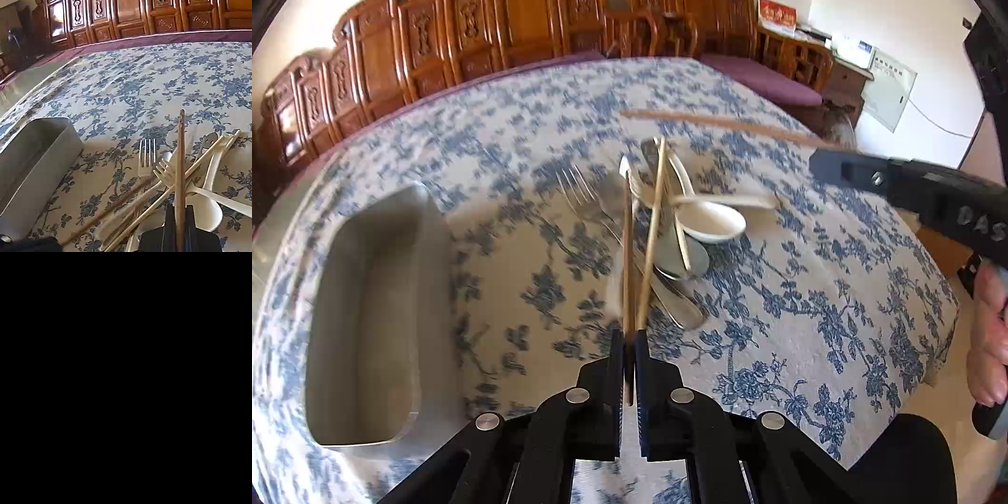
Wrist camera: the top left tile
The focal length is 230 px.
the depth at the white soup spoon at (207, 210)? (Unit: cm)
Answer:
The depth is 21.5 cm.
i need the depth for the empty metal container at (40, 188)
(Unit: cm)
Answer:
The depth is 30.5 cm.
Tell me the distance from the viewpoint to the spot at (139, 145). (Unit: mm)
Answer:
I'd estimate 350 mm.
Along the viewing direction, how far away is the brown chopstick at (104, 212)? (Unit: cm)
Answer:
It's about 27.0 cm away.
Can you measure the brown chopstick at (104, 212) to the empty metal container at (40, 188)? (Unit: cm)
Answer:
Around 10.3 cm, point to point.
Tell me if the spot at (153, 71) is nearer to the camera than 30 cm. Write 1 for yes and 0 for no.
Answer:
0
